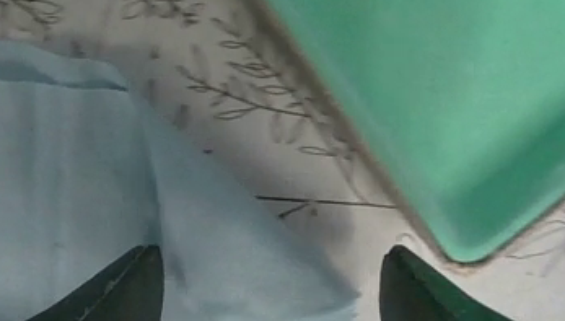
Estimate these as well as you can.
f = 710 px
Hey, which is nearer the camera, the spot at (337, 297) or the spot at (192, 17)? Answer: the spot at (192, 17)
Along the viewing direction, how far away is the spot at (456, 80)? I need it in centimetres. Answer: approx. 15.5 centimeters
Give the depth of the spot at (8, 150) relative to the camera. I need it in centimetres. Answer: approx. 13.8 centimeters
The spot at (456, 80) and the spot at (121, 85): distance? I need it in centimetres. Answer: approx. 7.2 centimeters
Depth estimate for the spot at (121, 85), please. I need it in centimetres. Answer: approx. 14.0 centimeters
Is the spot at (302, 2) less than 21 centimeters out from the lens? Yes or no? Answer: yes
